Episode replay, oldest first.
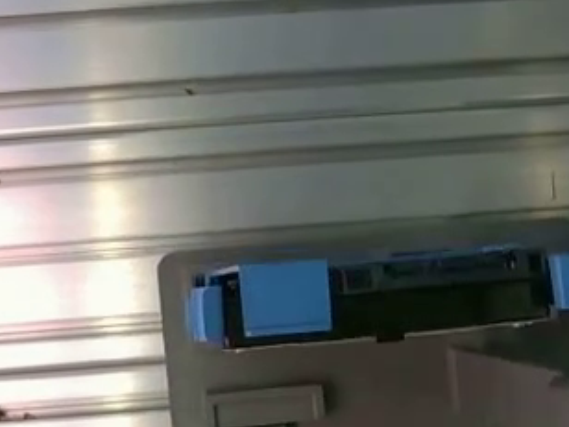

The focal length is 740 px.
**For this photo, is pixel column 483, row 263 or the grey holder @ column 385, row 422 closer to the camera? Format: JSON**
{"result": "pixel column 483, row 263"}

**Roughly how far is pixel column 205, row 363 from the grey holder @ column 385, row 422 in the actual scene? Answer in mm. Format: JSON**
{"result_mm": 94}

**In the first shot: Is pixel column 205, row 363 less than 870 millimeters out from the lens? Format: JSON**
{"result": true}

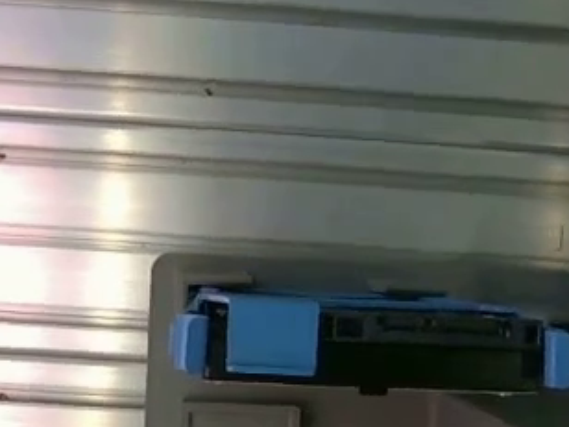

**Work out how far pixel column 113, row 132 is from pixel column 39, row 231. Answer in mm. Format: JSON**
{"result_mm": 63}

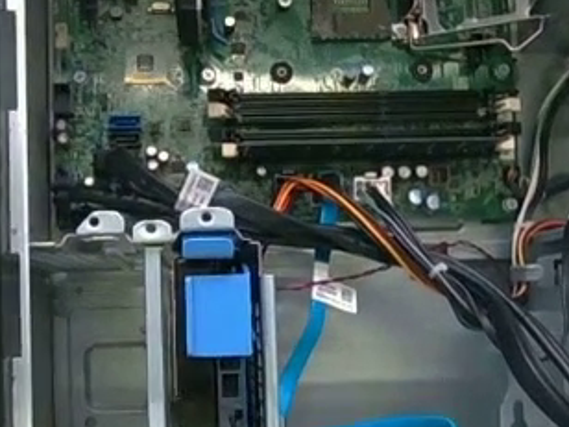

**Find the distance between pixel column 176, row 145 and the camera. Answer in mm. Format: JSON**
{"result_mm": 380}

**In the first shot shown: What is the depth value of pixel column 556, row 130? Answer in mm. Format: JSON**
{"result_mm": 397}

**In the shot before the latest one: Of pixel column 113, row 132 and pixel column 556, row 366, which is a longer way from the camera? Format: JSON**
{"result": "pixel column 113, row 132"}

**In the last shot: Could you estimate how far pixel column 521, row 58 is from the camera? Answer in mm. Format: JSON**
{"result_mm": 420}

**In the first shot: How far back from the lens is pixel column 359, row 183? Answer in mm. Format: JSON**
{"result_mm": 384}

